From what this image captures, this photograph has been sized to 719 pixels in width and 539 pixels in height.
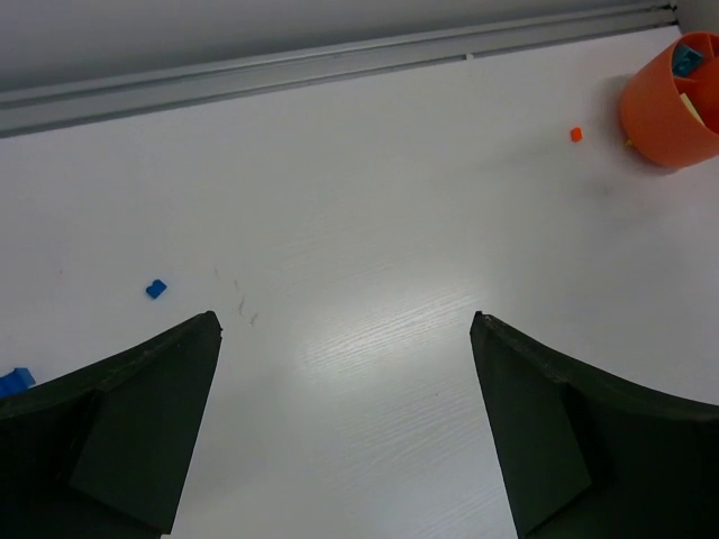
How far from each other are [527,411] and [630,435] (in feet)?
0.132

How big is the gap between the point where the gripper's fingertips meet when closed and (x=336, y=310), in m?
0.291

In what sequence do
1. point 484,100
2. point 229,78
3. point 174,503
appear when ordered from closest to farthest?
point 174,503 → point 229,78 → point 484,100

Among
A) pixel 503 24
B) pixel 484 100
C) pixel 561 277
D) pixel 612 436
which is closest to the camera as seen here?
pixel 612 436

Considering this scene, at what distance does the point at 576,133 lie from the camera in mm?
566

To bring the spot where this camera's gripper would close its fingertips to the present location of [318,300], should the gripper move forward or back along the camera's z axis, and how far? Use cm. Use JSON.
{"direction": "forward", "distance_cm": 28.7}

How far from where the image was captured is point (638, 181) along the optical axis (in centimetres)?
58.0

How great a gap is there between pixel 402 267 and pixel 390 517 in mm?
240

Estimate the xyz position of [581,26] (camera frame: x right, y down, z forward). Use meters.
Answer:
(0.314, -0.352, 0.628)

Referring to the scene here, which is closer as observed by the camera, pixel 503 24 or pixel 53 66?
pixel 53 66

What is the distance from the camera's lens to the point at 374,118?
50.1 centimetres

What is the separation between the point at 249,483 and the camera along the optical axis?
0.383 m

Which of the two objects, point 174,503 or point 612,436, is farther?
point 174,503

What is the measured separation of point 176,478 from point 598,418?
0.105m

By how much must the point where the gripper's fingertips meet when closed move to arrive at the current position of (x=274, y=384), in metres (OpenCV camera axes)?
(-0.076, 0.088, 0.258)

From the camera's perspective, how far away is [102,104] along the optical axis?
1.414ft

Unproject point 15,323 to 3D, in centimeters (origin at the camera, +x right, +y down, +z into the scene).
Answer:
(-29.4, 4.6, 36.8)

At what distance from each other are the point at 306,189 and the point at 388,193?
0.295 feet

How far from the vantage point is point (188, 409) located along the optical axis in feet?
0.408

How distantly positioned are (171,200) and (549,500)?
0.419 m

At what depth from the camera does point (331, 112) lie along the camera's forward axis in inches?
19.25

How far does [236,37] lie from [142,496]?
481 millimetres

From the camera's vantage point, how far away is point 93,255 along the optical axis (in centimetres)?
39.5

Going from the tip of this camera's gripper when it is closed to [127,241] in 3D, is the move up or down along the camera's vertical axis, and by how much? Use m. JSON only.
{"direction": "up", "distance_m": 0.045}

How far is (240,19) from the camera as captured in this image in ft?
1.458

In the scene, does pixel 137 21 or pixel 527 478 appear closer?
pixel 527 478

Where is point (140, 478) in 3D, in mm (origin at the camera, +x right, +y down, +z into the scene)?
(-50, 47, 98)
